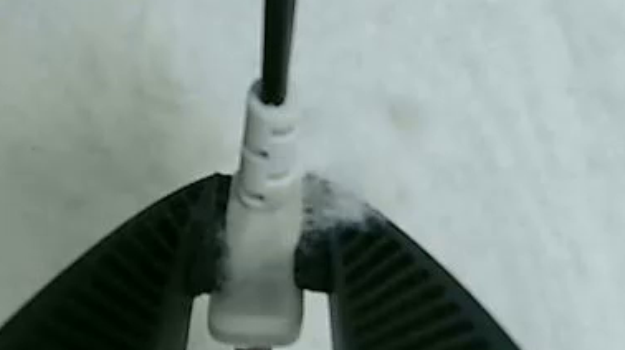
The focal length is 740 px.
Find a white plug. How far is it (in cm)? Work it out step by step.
Position in the image: (258, 302)
Endpoints: (227, 216), (301, 216)
Size in the image = 301 − 227 = 74 px
Real size ≈ 1.2 cm
Depth = focal length × real size ÷ size in the image = 740 × 1.2 ÷ 74 = 12.0 cm
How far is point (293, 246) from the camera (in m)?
0.125
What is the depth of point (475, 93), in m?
0.171
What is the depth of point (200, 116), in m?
0.174
